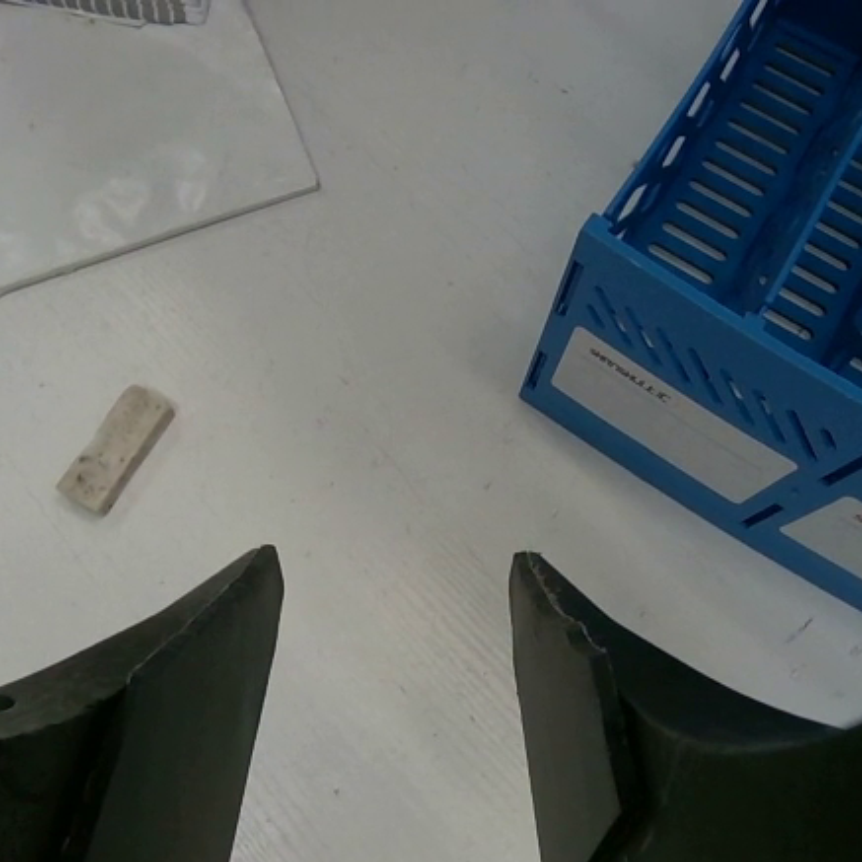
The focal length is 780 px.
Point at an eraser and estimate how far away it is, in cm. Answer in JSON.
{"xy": [117, 448], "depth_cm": 31.7}
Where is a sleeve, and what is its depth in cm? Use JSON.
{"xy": [32, 158], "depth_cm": 36.3}
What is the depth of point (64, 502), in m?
0.321
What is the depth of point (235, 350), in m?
0.342
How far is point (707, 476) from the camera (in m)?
0.293
